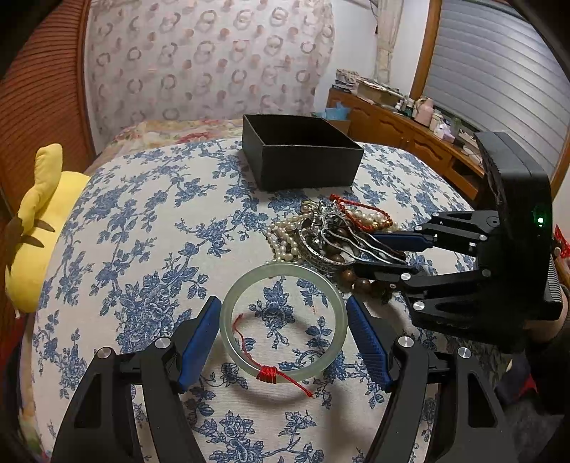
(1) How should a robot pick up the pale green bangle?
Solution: Grip the band gently from both sides of its rim and lift slowly, keeping the red string from snagging.
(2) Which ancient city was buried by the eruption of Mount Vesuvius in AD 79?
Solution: Pompeii
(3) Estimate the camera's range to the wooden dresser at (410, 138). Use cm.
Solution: 123.7 cm
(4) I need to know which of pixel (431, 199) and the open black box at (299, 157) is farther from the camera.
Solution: pixel (431, 199)
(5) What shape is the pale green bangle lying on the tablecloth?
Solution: It is a round ring with an open middle.
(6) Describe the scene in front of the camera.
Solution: A table with a blue and white floral cloth holds a dark open box, a heap of beads and bangles, and a pale green ring with a red string. Black gripper parts reach in from the bottom and the right. Behind the table are a patterned curtain, a wooden cabinet and a window with blinds.
